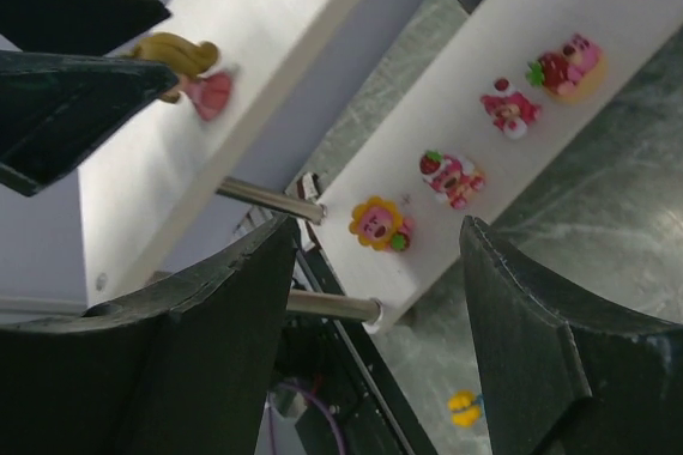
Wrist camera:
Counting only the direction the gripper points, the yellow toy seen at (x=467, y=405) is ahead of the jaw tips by 3.2 centimeters.
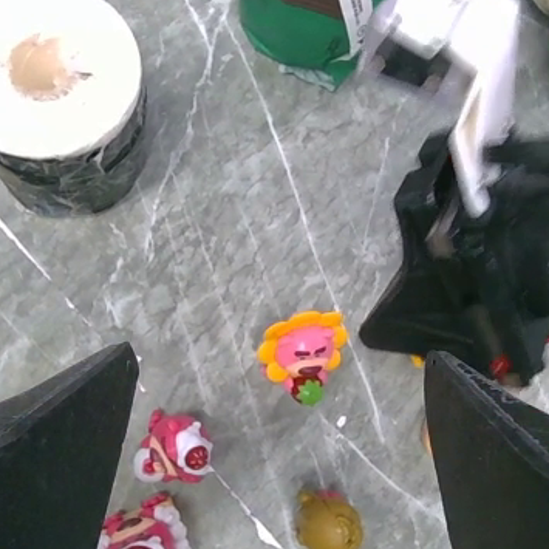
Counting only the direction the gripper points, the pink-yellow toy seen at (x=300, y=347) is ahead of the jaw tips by 12.3 centimeters.
